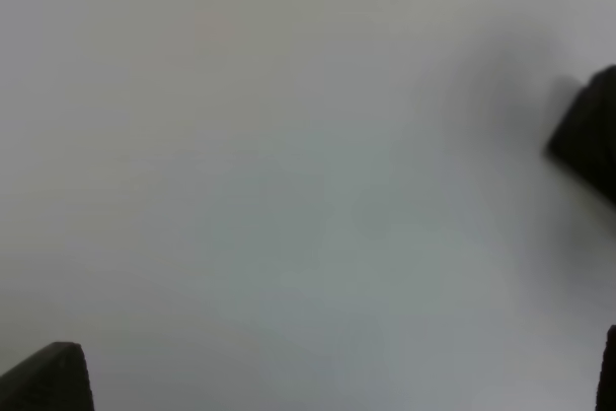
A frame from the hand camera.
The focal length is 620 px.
The board eraser located at (x=600, y=139) is located 14.3 inches from the end effector's fingertips.
